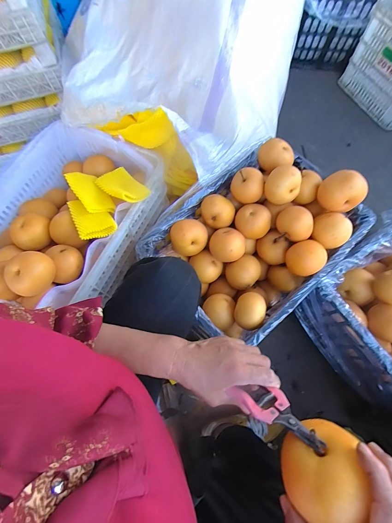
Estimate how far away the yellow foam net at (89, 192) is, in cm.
62.2
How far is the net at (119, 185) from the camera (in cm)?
62.7
